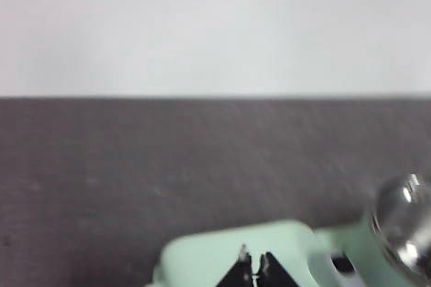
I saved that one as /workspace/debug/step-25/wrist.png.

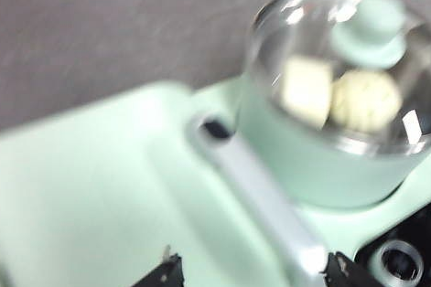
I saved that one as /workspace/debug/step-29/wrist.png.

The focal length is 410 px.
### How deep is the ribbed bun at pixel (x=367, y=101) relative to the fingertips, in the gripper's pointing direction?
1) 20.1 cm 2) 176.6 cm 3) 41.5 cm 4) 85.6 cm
1

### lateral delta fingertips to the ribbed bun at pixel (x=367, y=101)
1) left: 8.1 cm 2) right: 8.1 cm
2

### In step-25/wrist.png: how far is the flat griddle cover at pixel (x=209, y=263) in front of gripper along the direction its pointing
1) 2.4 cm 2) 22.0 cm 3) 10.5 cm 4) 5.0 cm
2

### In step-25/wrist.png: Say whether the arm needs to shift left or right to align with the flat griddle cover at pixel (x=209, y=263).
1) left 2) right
1

